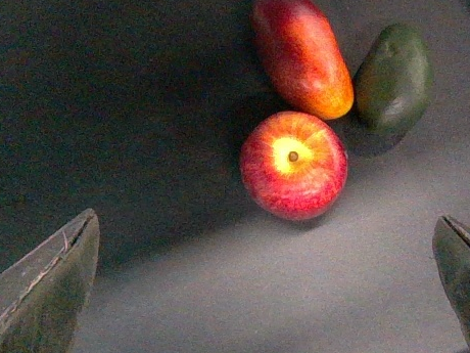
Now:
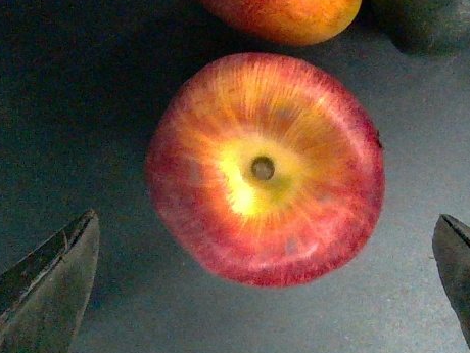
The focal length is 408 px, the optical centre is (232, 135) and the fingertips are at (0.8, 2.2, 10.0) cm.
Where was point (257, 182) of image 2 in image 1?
[290, 161]
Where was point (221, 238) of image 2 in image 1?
[270, 178]
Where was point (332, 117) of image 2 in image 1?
[325, 137]
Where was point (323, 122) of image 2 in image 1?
[321, 138]
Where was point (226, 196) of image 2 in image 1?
[275, 162]
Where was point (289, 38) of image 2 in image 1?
[315, 112]
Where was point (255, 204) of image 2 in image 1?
[288, 169]
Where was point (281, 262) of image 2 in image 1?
[294, 194]
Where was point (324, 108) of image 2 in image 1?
[323, 134]
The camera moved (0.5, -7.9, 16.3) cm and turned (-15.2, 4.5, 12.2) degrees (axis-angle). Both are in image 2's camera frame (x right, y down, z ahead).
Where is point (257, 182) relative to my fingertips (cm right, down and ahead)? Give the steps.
In image 1: (290, 161)
Lens distortion: small
Corrected for the turn = (290, 161) rotated by (15.2, -4.5, -12.2) degrees = (251, 43)
Shift in y = 43 − 182 = -139 px
Pixels from centre = 43 − 135 = -92 px
Depth = (focal length × move down − pixels from centre × move ahead) / shift = (408 × (-7.9) − (-92) × 16.3) / (-139) = (-3223.2 − (-1499.6)) / (-139) = -1723.6 / (-139) = 12.4 cm
Right of the camera = (x − centre x) × depth / focal length = (257 − 232) × 12.4 / 408 = 0.8 cm
Down from the camera = (y − centre y) × depth / focal length = (182 − 135) × 12.4 / 408 = 1.4 cm
From the fingertips = (right, down, depth) − fingertips = (0.8, 1.4, 12.4) − (0.8, 2.2, 10.0) = (0.0, -0.8, 2.4) cm
Between the fingers? no
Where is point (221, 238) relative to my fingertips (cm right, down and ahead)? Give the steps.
In image 1: (270, 178)
Lens distortion: small
Corrected for the turn = (270, 178) rotated by (15.2, -4.5, -12.2) degrees = (235, 64)
Shift in y = 64 − 238 = -174 px
Pixels from centre = 64 − 135 = -71 px
Depth = (focal length × move down − pixels from centre × move ahead) / shift = (408 × (-7.9) − (-71) × 16.3) / (-174) = (-3223.2 − (-1157.3)) / (-174) = -2065.9 / (-174) = 11.9 cm
Right of the camera = (x − centre x) × depth / focal length = (221 − 232) × 11.9 / 408 = -0.3 cm
Down from the camera = (y − centre y) × depth / focal length = (238 − 135) × 11.9 / 408 = 3.0 cm
From the fingertips = (right, down, depth) − fingertips = (-0.3, 3.0, 11.9) − (0.8, 2.2, 10.0) = (-1.1, 0.8, 1.9) cm
Between the fingers? maybe
